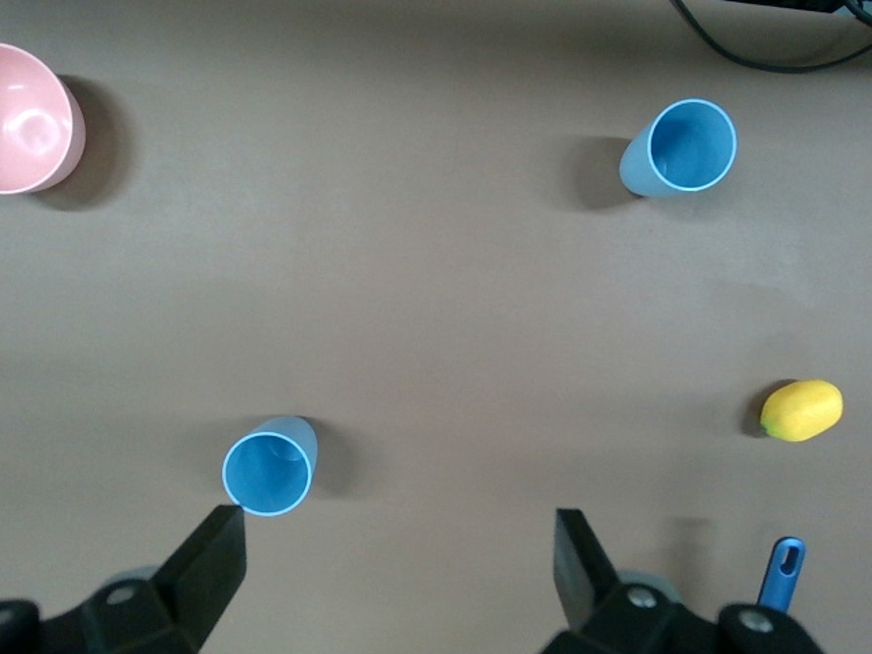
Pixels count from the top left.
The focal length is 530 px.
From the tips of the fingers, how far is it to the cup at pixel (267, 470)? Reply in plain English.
The gap is 16.4in.
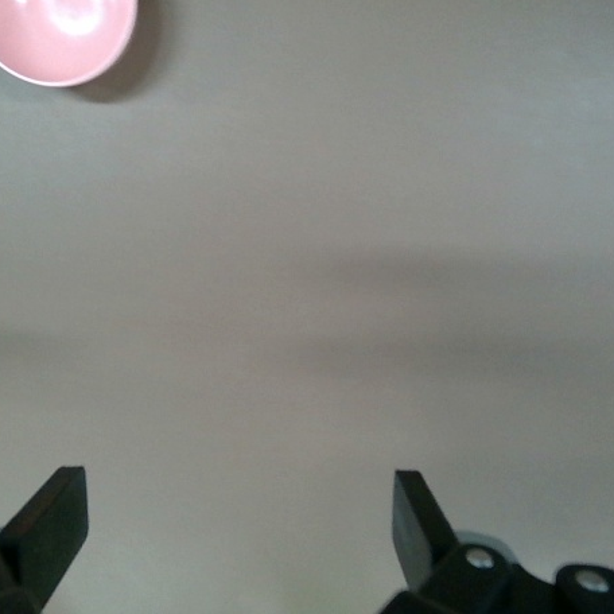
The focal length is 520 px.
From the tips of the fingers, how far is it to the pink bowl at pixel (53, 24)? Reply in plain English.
The gap is 17.4in.
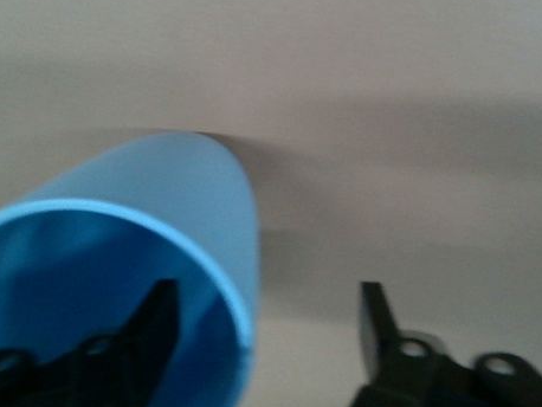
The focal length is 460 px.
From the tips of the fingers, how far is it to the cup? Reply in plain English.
The gap is 2.9in.
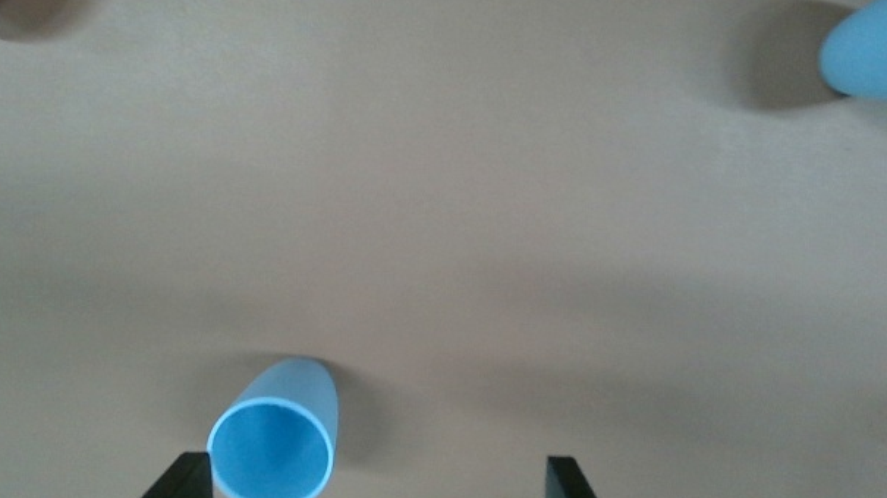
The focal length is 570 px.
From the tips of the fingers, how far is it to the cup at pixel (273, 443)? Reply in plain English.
The gap is 10.9in.
